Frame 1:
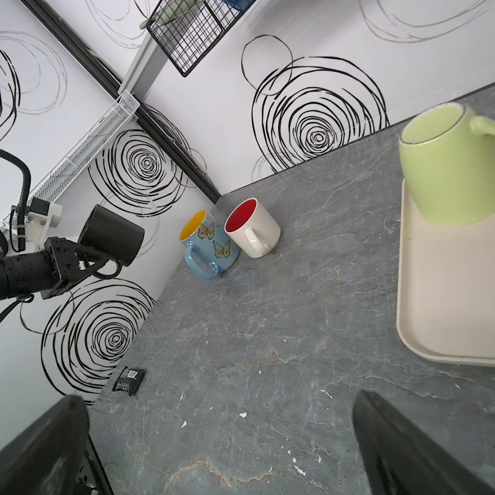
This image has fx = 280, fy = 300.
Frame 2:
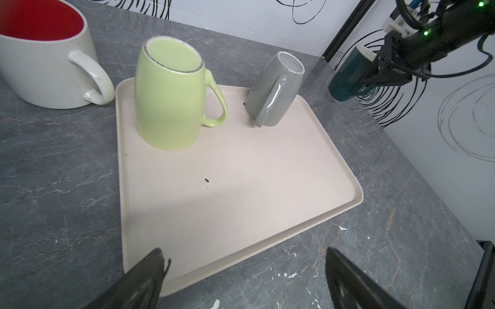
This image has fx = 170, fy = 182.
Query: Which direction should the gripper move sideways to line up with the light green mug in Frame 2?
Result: left
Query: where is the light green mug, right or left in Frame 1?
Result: right
